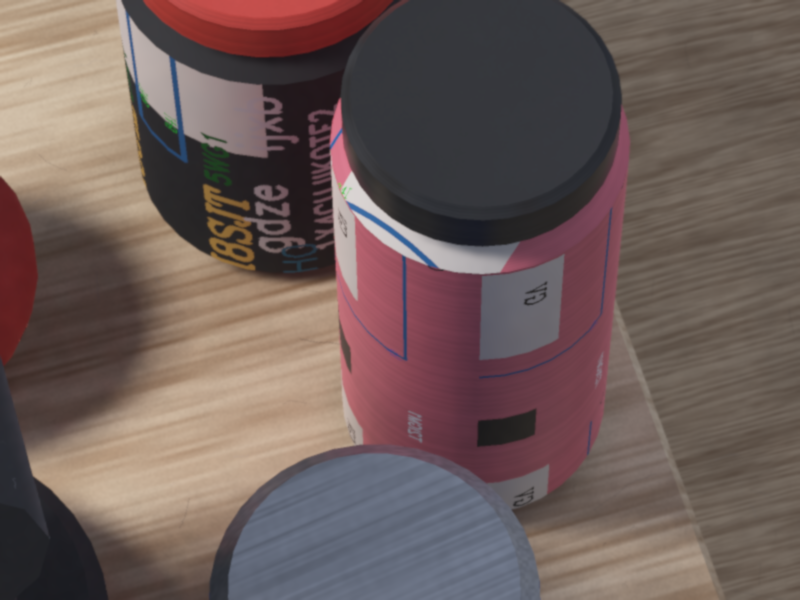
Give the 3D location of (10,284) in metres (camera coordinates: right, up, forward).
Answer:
(-0.090, 0.004, 0.808)

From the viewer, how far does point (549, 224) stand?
712mm

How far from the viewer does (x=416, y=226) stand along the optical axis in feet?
2.338

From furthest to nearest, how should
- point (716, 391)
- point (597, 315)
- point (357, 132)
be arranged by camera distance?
point (716, 391), point (597, 315), point (357, 132)

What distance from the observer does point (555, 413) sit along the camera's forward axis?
789 mm

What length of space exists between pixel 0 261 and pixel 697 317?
0.944 m

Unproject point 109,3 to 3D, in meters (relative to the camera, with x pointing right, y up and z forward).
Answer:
(-0.075, 0.077, 0.899)

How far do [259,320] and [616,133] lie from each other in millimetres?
167

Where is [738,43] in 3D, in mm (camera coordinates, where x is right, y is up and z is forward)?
(174, 132, 1793)

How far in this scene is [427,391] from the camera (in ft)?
2.529

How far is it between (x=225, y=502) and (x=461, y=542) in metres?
0.149

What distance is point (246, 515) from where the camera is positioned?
698mm

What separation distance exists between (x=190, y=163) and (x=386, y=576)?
0.163m

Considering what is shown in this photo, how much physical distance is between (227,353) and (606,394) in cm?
9.3

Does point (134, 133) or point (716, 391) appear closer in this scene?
point (134, 133)

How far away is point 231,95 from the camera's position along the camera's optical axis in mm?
783

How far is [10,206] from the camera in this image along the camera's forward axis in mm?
815

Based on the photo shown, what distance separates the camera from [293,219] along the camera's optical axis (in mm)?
831

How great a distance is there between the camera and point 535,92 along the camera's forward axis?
716 millimetres

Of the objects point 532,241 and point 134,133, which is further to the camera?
point 134,133

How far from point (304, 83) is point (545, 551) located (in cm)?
13.0

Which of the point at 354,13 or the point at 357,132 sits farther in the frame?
the point at 354,13

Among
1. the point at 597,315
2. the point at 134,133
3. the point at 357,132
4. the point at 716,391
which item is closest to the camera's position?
the point at 357,132
